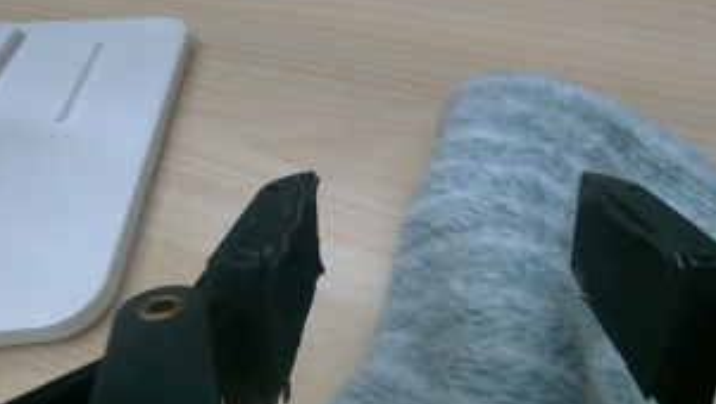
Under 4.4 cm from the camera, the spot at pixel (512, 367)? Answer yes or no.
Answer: No.
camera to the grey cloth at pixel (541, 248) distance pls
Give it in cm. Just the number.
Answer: 11.4
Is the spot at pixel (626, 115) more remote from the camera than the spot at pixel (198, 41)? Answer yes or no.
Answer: No.
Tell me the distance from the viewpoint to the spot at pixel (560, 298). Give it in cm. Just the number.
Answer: 10.5
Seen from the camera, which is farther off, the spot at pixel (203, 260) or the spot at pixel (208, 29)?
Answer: spot at pixel (208, 29)
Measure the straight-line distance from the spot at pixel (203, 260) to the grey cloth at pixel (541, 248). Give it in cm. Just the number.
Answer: 11.7
